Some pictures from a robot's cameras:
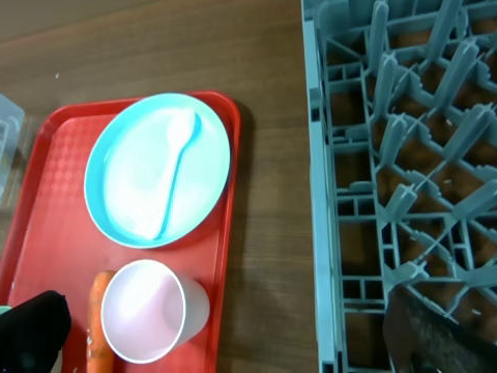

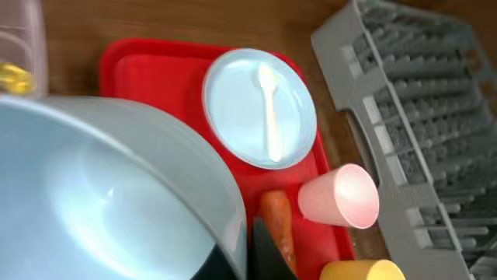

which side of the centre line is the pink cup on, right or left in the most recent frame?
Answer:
right
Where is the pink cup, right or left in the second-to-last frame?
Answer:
left
